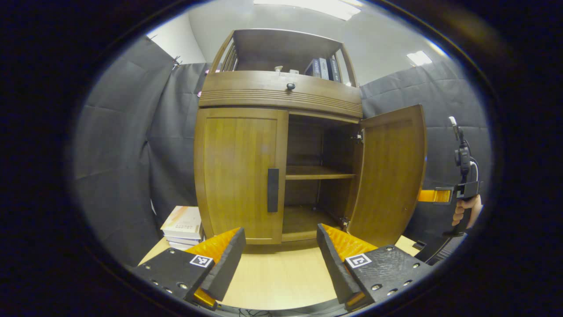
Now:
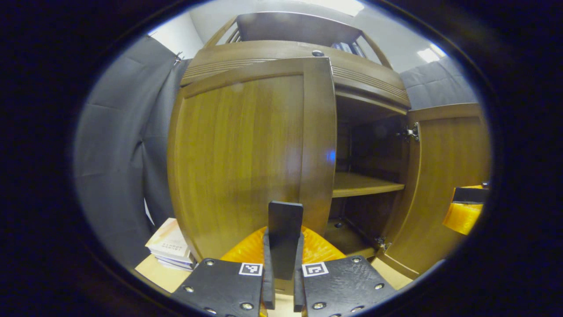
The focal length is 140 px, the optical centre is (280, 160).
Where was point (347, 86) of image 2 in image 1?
[308, 109]
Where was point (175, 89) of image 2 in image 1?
[176, 93]
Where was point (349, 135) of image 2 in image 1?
[322, 137]
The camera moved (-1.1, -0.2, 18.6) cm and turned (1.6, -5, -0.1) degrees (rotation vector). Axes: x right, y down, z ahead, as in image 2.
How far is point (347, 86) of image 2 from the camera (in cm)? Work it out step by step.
Same point in image 1: (308, 109)
Lens distortion: too large to triangulate
Depth by eye ≈ 23.6 cm
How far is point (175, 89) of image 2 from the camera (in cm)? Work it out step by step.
Same point in image 1: (176, 93)
Lens distortion: too large to triangulate
Depth by eye ≈ 67.4 cm
